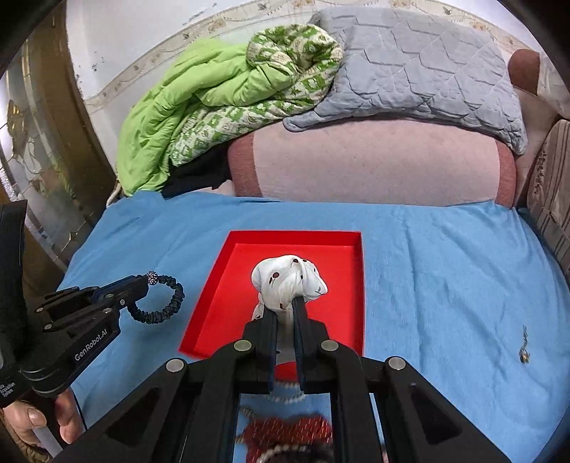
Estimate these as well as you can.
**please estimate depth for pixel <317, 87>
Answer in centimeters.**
36.5 centimeters

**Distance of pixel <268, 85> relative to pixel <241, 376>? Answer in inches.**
19.4 inches

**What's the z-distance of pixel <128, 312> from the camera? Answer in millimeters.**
336 millimeters

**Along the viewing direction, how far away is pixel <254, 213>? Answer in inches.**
19.5 inches

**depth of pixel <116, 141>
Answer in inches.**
33.1 inches

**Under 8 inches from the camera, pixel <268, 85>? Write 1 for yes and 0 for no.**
0

